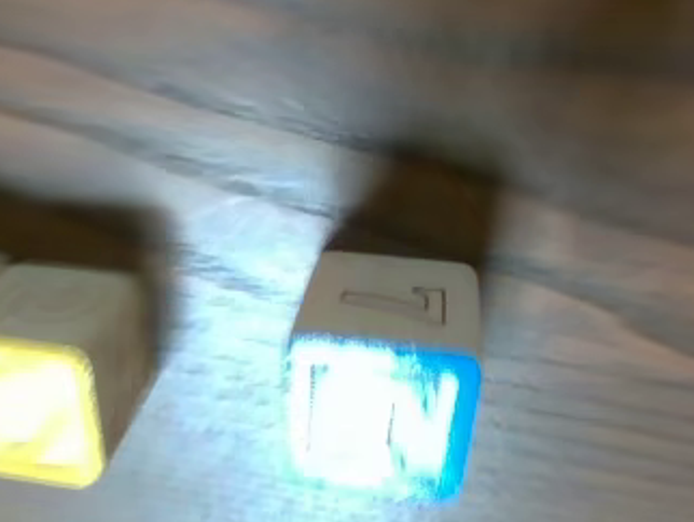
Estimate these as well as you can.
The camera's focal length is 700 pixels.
Compute the depth of the block at (382, 356) in camera coordinates. In centimetres, please. No need to be exact. Digits only.
11
Looking at the block at (382, 356), how wide is it? In centimetres, please. No need to be exact. Digits only.
3
